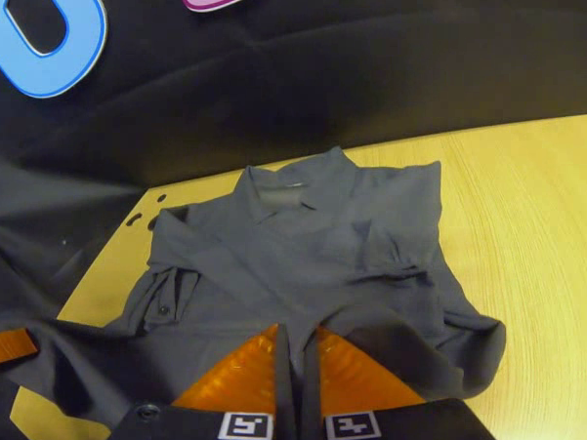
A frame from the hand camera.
Estimate how far the shirt at column 301, row 256 lies from the spot at column 496, row 116 in the physical scene.
389 millimetres

Could you work out the distance between the spot at column 236, row 324 and the spot at column 134, row 194?
545 millimetres

distance camera the shirt at column 301, row 256
337 millimetres

Between the spot at column 440, row 74 and the spot at column 81, row 232, what's the distance?
953 millimetres

farther from camera: the spot at column 102, row 302 or the spot at column 134, row 194?
The spot at column 134, row 194

What is the distance between the spot at column 132, row 98 and the spot at column 102, row 302, measured point to point?
393 millimetres

the spot at column 236, row 324 further from lens than the spot at column 132, row 98
No

